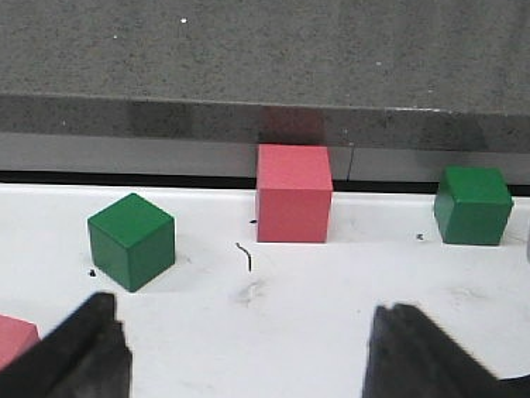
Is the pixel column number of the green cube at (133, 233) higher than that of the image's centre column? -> No
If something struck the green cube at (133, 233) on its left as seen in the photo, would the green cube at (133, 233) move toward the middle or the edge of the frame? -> The middle
